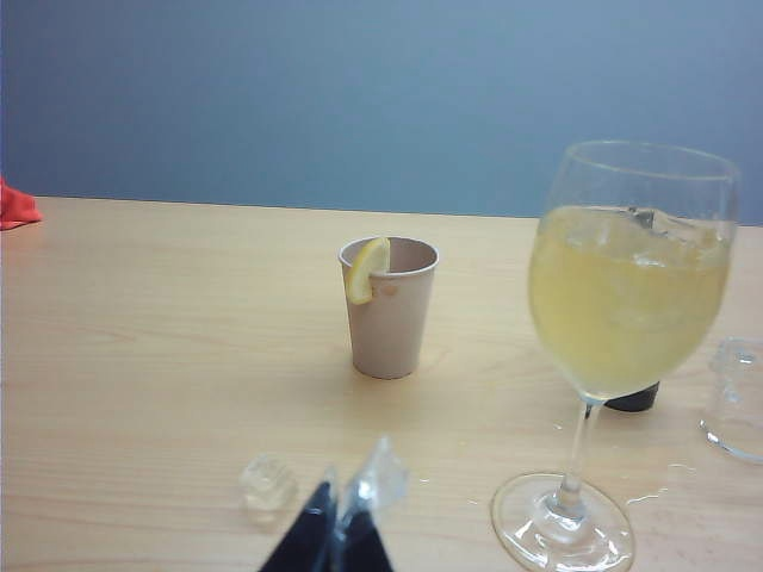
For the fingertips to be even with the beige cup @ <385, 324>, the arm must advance 26.1 cm.
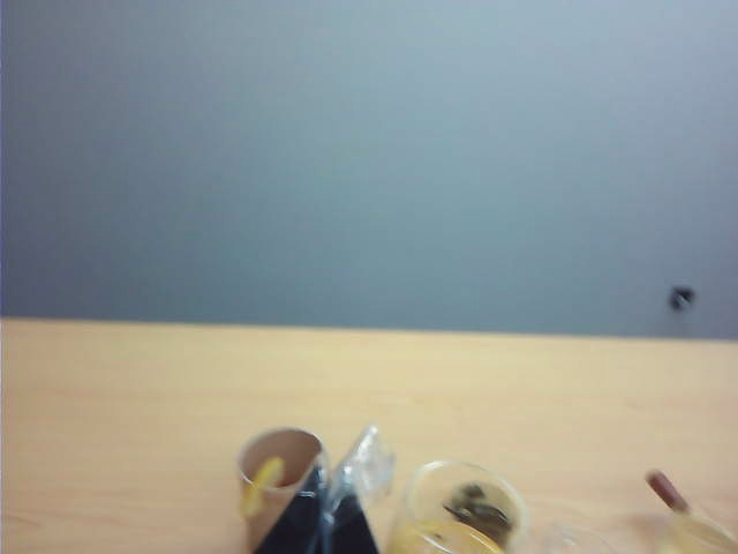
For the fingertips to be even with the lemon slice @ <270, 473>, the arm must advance 21.5 cm.
